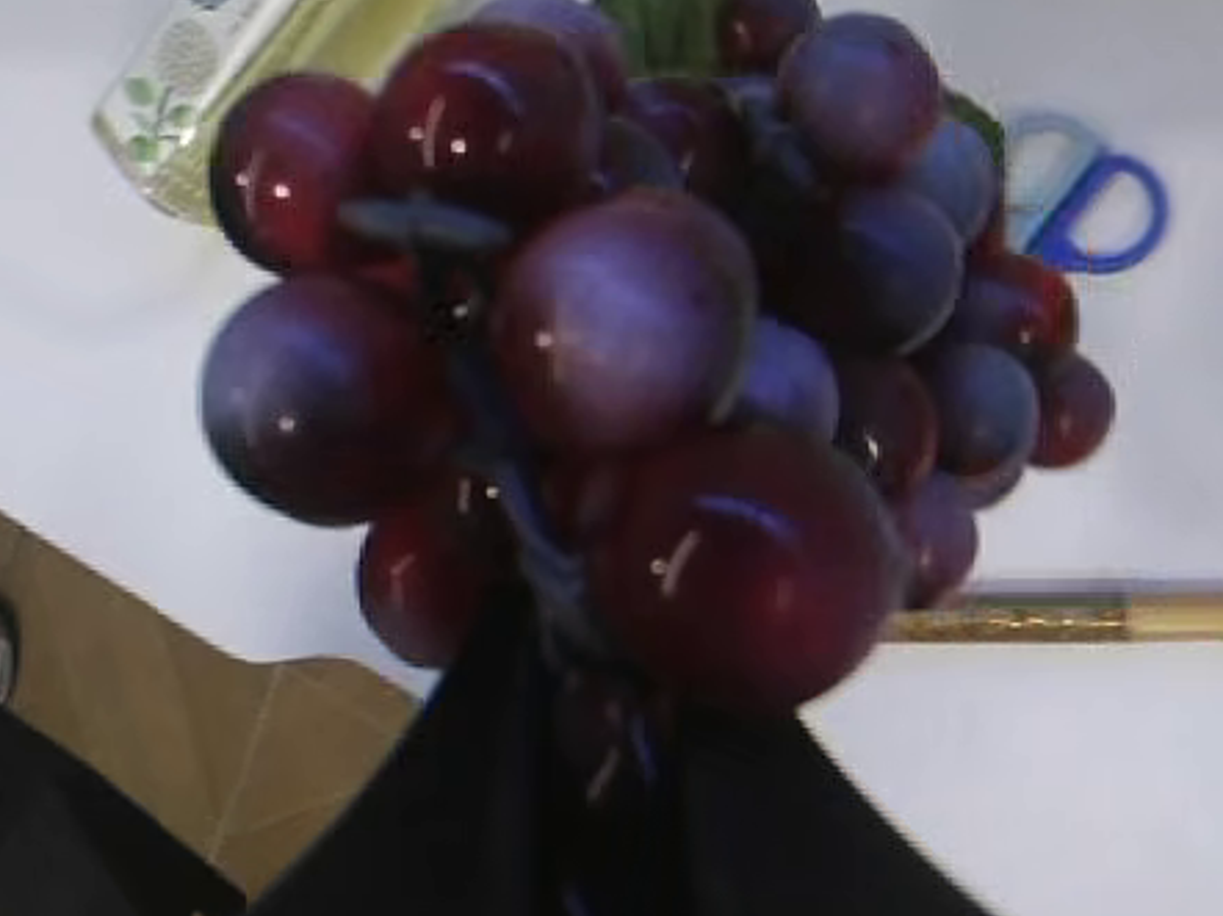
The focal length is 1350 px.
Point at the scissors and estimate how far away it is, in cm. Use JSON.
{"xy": [1058, 186], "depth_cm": 39.1}
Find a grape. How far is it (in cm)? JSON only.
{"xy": [621, 330], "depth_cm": 8.6}
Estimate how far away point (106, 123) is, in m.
0.482
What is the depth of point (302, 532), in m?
0.520
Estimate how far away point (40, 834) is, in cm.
54.1
